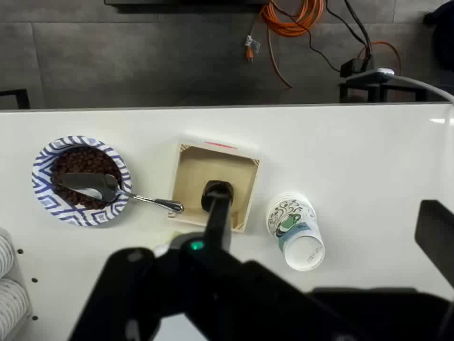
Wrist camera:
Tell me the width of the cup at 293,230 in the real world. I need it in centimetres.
7 cm.
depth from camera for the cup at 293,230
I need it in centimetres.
52 cm.
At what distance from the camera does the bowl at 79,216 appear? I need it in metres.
0.58 m.
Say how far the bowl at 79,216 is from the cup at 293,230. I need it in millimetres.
358 mm.
